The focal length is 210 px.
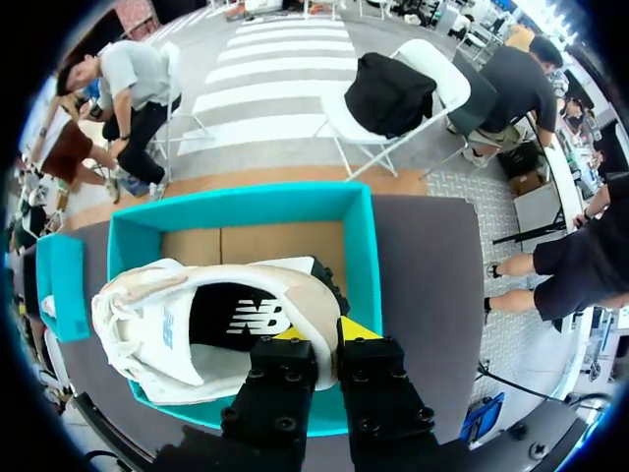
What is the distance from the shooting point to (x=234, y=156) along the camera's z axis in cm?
116.6

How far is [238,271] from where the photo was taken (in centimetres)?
10.0

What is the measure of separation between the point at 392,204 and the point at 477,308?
0.302 meters

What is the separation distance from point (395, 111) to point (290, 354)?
2.775 ft

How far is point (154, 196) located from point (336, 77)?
5.542 ft

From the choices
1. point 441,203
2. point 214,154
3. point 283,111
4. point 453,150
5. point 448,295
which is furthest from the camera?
point 453,150

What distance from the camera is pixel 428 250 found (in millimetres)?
361

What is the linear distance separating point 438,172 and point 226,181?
57.29 inches

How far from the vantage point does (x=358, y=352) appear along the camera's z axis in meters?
0.077

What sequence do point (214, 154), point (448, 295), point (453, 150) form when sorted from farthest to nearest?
point (453, 150) > point (214, 154) > point (448, 295)

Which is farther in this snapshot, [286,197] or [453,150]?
[453,150]

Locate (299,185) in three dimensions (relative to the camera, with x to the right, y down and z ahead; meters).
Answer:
(-0.030, -0.059, 0.209)

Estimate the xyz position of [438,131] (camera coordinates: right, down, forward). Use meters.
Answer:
(0.925, -0.926, 1.372)

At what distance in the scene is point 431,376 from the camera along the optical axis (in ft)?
1.058

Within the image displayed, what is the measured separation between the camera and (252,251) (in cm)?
32.4

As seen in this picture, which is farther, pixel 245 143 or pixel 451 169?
pixel 451 169

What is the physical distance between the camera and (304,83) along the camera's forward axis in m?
1.312

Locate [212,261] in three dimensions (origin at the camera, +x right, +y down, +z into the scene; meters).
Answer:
(-0.197, 0.033, 0.314)

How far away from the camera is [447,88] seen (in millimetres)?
532

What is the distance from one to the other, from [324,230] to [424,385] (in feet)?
1.237

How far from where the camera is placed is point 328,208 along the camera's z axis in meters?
0.281

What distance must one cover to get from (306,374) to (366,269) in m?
0.162

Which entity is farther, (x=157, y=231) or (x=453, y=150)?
(x=453, y=150)
